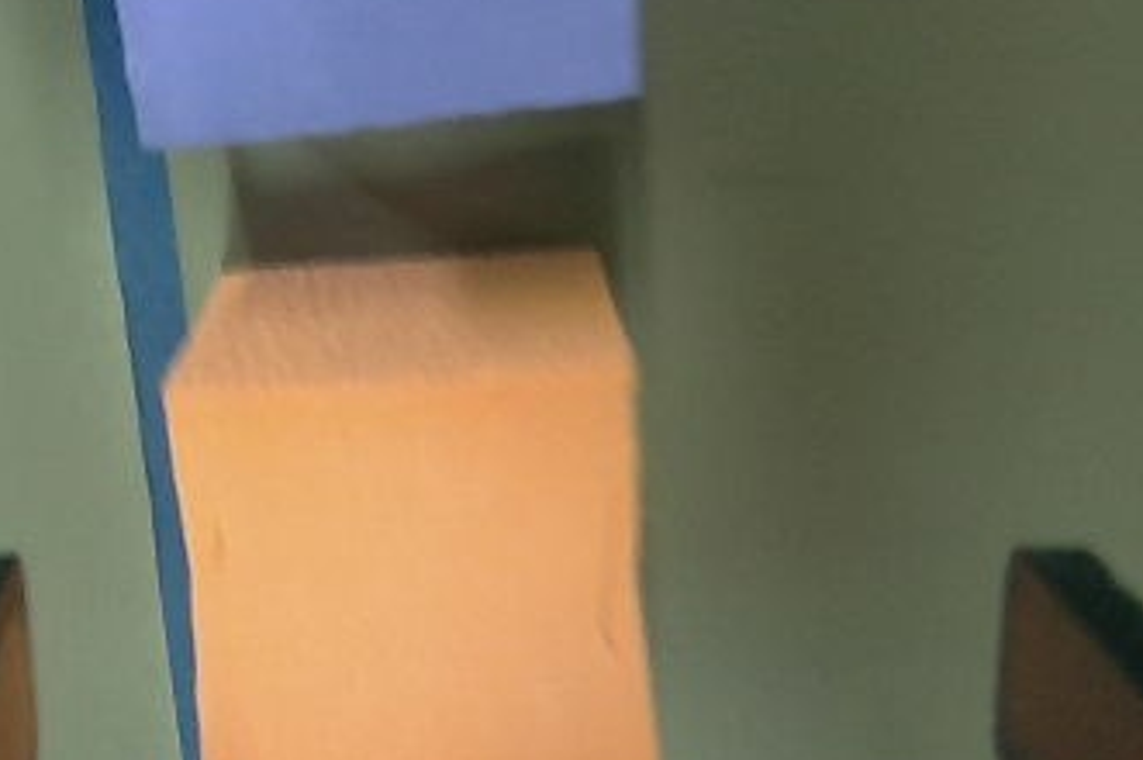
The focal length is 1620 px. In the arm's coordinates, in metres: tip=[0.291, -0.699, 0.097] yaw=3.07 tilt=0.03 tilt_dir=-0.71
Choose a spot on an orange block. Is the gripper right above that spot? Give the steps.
Orange block: pixel (405, 437)
Where the gripper would land: (505, 444)
Gap right in the image ≈ -0.012 m
Gap up in the image ≈ 0.001 m
Image right, in the arm's axes = (cos(yaw), sin(yaw)) = (cos(3.07), sin(3.07)) = (-0.997, 0.072)
Image up, in the arm's axes = (-sin(yaw), cos(yaw)) = (-0.072, -0.997)
Move = gap right · image right + gap up · image up = -0.012 · (-0.997, 0.072) + 0.001 · (-0.072, -0.997) = (0.012, -0.002) m
Target = tip + move = (0.291, -0.699) + (0.012, -0.002) = (0.303, -0.701) m
Distance to move = √(0.012² + (-0.002)²) = 0.012 m
Lined up (within 0.02 m)? 0.012 < 0.02, so yes
